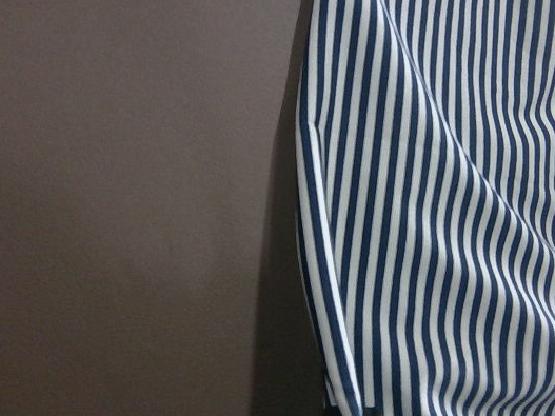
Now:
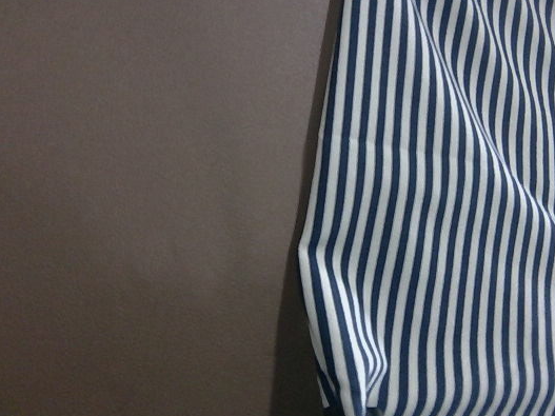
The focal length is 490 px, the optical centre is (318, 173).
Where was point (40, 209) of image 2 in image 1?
[39, 205]
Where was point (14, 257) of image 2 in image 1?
[14, 252]
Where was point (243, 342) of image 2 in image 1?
[236, 335]
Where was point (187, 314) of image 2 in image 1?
[182, 307]
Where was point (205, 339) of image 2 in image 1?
[199, 331]
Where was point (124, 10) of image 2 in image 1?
[121, 12]
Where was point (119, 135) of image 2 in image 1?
[116, 134]
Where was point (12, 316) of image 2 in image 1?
[12, 309]
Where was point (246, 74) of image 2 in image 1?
[240, 75]
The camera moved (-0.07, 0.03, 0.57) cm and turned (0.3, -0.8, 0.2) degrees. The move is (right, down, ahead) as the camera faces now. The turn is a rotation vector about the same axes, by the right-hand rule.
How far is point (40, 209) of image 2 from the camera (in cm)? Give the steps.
Same point in image 1: (39, 205)
Lens distortion: small
Corrected for the turn = (39, 205) rotated by (-0.3, 0.8, -0.2) degrees = (48, 208)
Parallax in x = 48 − 40 = 8 px, too small to triangulate
Estimated depth ≈ 13.7 cm
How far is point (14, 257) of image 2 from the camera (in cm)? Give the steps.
Same point in image 1: (14, 252)
Lens distortion: small
Corrected for the turn = (14, 252) rotated by (-0.3, 0.8, -0.2) degrees = (23, 255)
Parallax in x = 23 − 14 = 9 px, too small to triangulate
Estimated depth ≈ 13.3 cm
